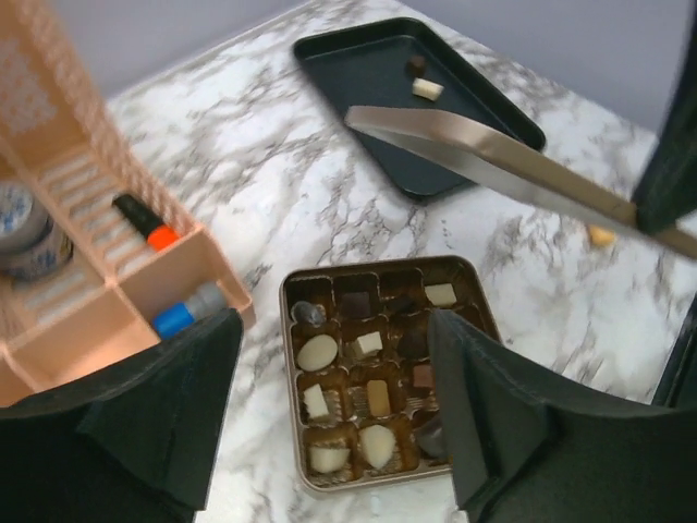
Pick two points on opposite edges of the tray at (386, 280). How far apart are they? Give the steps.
Real size: about 18.3 cm
Edges: (383, 261), (405, 479)
Size in pixels = sqrt((405 - 383)^2 + (479 - 261)^2) = 219 px
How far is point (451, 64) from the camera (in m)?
0.66
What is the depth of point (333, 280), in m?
0.39
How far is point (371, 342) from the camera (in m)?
0.38
